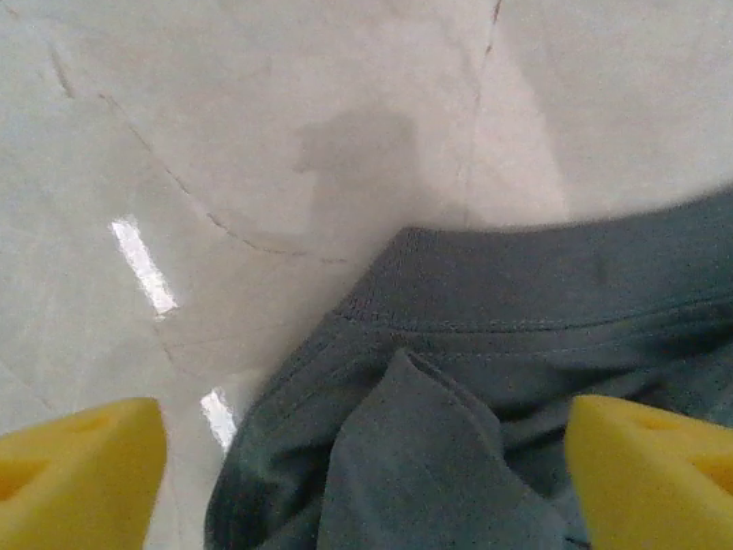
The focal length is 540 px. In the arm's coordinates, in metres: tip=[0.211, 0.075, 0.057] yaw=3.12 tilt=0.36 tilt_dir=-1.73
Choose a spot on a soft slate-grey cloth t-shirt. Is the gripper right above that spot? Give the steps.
Soft slate-grey cloth t-shirt: pixel (519, 305)
Going straight down, the gripper lands at: (356, 359)
Error right in the picture ≈ 0.040 m
Error up in the picture ≈ 0.012 m
Picture right, in the arm's axes = (cos(yaw), sin(yaw)) = (cos(3.12), sin(3.12)) = (-1.000, 0.022)
Picture up, in the arm's axes = (-sin(yaw), cos(yaw)) = (-0.022, -1.000)
Move = error right × picture right + error up × picture up = 0.040 × (-1.000, 0.022) + 0.012 × (-0.022, -1.000) = (-0.040, -0.011) m
Goal = tip + move = (0.211, 0.075) + (-0.040, -0.011) = (0.171, 0.064) m
Distance to move = √((-0.040)² + (-0.011)²) = 0.041 m
Lined up (within 0.02 m)? 0.041 ≥ 0.02, so no
